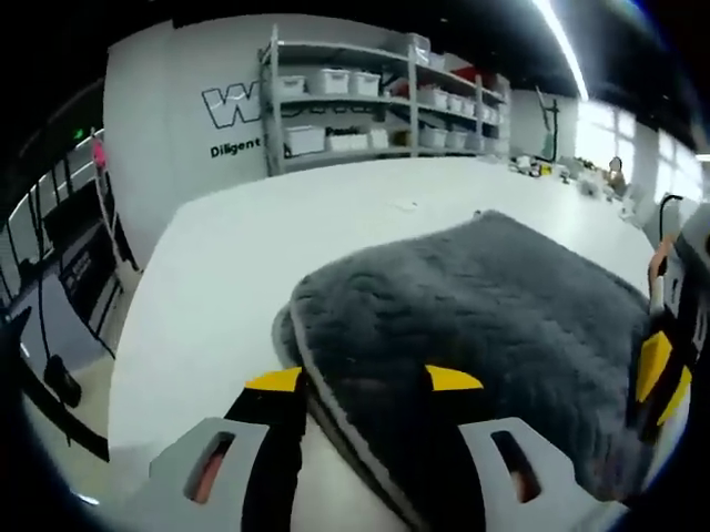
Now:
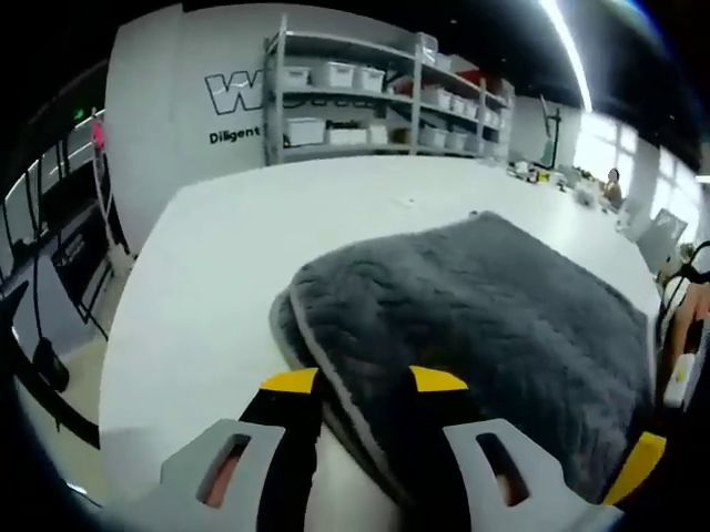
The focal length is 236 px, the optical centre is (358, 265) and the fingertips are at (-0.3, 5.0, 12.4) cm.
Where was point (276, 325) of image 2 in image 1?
[279, 340]
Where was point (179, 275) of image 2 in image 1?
[179, 288]
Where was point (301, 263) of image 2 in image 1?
[301, 276]
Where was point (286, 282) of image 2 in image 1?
[287, 297]
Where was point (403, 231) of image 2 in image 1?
[404, 236]
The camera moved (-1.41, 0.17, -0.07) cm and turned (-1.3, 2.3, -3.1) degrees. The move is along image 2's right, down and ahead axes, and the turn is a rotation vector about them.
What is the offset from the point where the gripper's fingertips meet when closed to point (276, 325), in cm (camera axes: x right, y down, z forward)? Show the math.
Match in image 1: (279, 340)
Lens distortion: too large to triangulate
Estimated depth ≈ 17.0 cm
Right of the camera ≈ -6.3 cm
Down from the camera ≈ 4.6 cm
From the fingertips = (right, down, depth) - fingertips = (-6.3, 4.6, 17.0) - (-0.3, 5.0, 12.4) = (-6.0, -0.4, 4.6) cm
Between the fingers? no
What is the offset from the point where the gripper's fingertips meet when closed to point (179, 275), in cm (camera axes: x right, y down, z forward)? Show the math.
Match in image 1: (179, 288)
Lens distortion: too large to triangulate
Estimated depth ≈ 21.8 cm
Right of the camera ≈ -21.0 cm
Down from the camera ≈ 1.1 cm
From the fingertips = (right, down, depth) - fingertips = (-21.0, 1.1, 21.8) - (-0.3, 5.0, 12.4) = (-20.7, -3.9, 9.4) cm
Between the fingers? no
